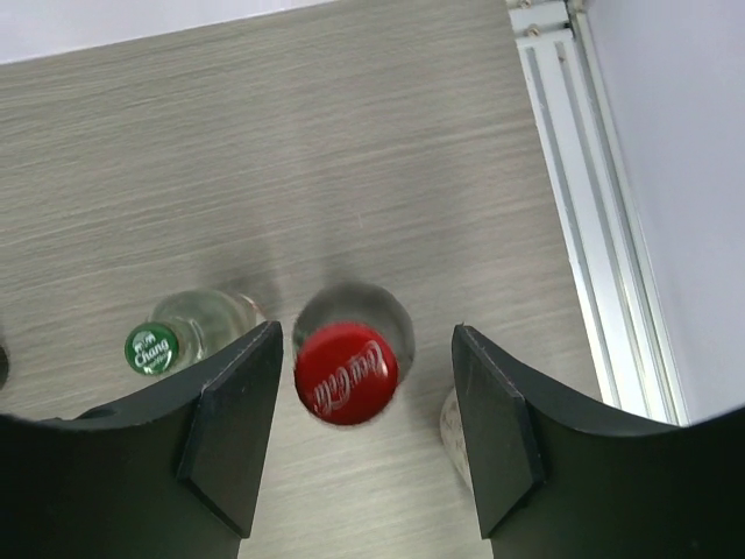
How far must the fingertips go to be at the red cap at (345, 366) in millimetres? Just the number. 32
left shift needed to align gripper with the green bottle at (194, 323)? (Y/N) Y
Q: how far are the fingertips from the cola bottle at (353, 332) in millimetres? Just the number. 28
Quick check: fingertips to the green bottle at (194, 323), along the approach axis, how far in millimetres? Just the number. 62
